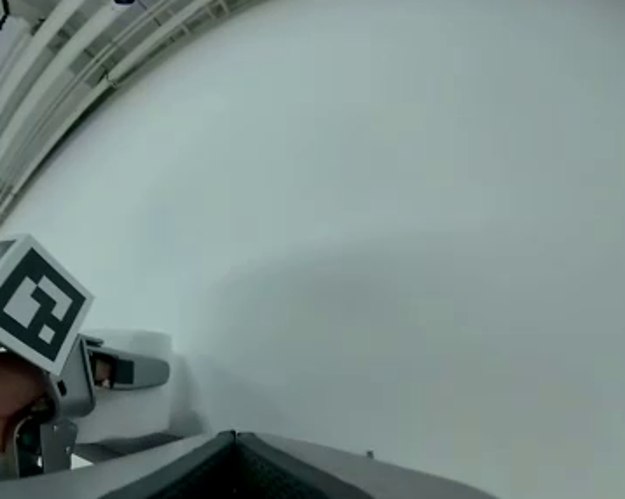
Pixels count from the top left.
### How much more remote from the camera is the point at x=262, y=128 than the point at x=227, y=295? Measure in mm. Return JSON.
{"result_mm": 132}

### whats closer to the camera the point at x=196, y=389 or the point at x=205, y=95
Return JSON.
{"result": "point at x=196, y=389"}

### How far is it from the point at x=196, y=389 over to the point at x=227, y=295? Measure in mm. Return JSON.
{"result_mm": 119}

